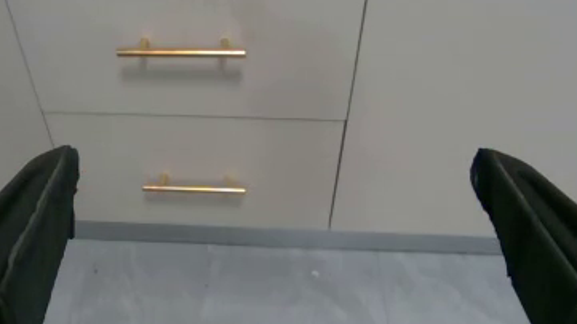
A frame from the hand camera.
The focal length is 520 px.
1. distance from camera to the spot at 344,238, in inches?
Approximately 36.6 in.
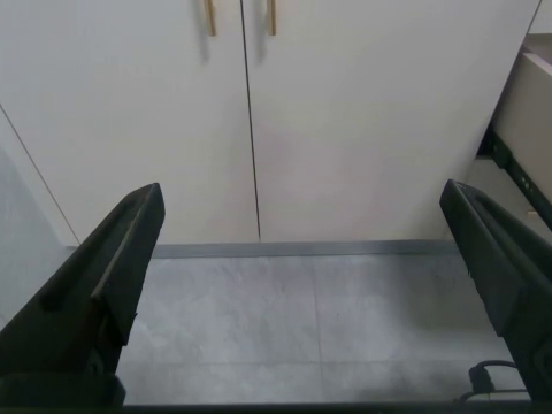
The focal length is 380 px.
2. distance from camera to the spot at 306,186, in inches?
Approximately 29.4 in.
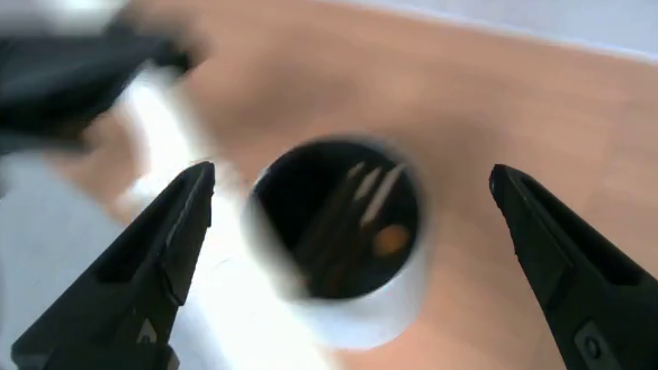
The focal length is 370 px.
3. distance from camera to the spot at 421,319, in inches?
Approximately 16.7 in.
